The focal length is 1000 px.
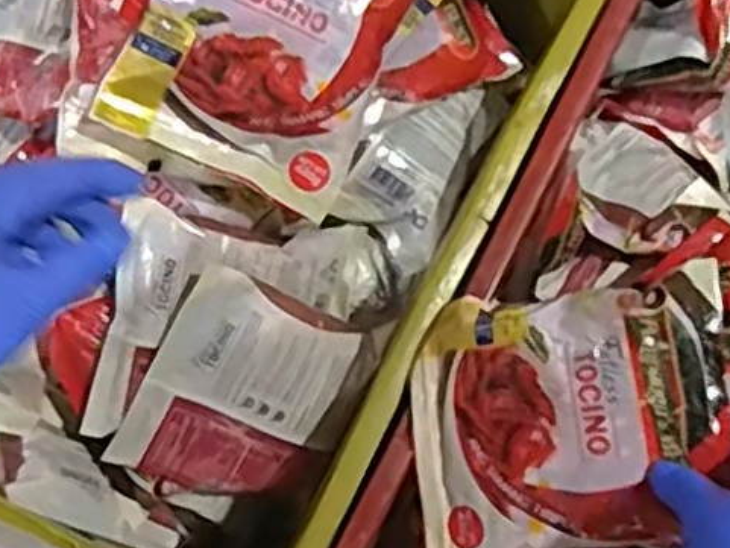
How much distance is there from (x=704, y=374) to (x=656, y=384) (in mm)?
34

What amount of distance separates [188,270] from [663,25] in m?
0.340

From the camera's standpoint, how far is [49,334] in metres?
0.605

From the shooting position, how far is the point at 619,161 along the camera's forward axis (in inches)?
25.60

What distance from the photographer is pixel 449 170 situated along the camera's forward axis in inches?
25.33

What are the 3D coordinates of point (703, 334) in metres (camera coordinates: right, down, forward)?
(0.174, 0.031, 0.534)

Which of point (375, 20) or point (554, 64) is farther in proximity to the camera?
point (554, 64)

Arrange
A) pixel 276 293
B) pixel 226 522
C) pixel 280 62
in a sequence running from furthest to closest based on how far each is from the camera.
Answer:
pixel 226 522 > pixel 276 293 > pixel 280 62

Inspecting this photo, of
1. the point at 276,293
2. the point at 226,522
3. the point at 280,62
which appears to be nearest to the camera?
the point at 280,62

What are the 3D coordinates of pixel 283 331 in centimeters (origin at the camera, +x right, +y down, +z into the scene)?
(-4.9, 3.4, 59.3)

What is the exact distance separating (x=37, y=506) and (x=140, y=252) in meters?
0.158

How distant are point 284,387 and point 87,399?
12.0cm

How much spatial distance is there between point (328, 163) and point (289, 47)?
2.74 inches

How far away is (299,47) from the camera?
543 mm

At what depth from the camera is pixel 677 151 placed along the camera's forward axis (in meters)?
0.665

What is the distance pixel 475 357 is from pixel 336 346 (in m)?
0.102

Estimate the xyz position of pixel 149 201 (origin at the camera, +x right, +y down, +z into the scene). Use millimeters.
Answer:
(-126, -43, 581)

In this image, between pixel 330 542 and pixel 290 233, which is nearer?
pixel 330 542

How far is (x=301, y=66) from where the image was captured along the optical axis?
54.5cm

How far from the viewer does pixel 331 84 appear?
1.814 ft

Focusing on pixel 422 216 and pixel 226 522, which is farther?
pixel 226 522

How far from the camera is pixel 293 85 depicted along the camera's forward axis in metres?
0.547

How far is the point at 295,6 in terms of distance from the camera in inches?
21.21
